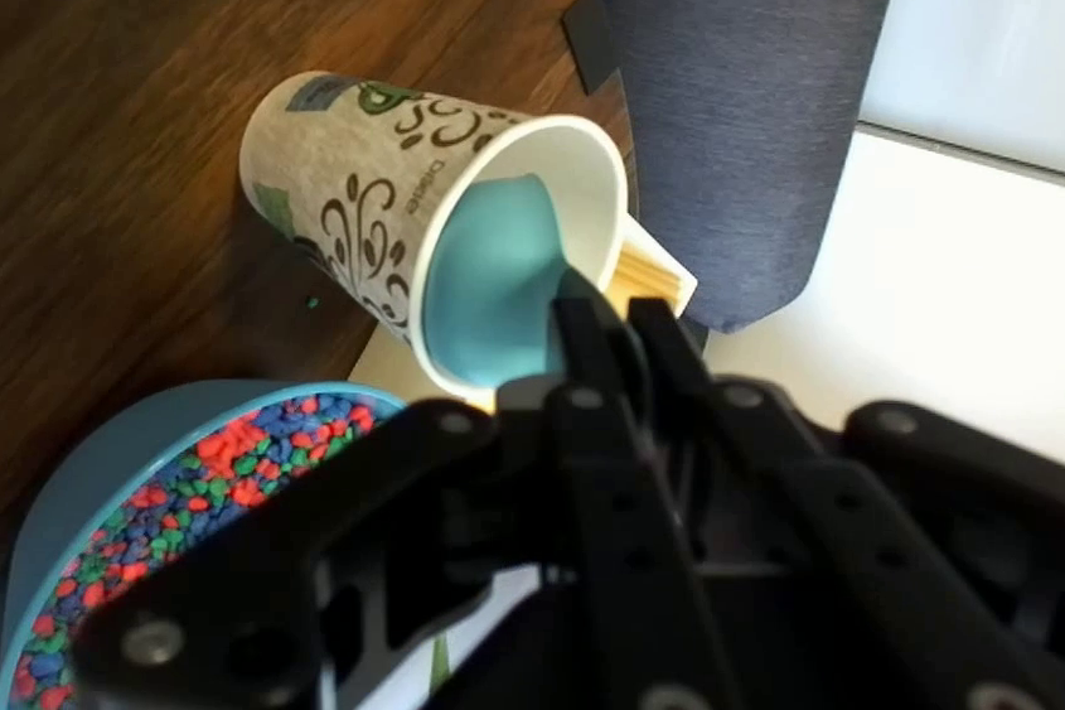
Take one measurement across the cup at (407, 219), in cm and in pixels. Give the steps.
True span ≈ 7.2 cm
Endpoints: (342, 287), (513, 111)
Span in pixels = √((513 - 342)² + (287 - 111)²) = 245 px
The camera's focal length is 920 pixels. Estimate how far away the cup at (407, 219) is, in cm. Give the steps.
Distance = focal length × true span / span in pixels = 920 × 7.2 / 245 = 27.0 cm
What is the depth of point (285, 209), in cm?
30.0
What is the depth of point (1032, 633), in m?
0.104
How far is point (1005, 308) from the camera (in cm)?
146.6
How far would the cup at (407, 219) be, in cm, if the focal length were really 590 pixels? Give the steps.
Distance = focal length × true span / span in pixels = 590 × 7.2 / 245 = 17.3 cm
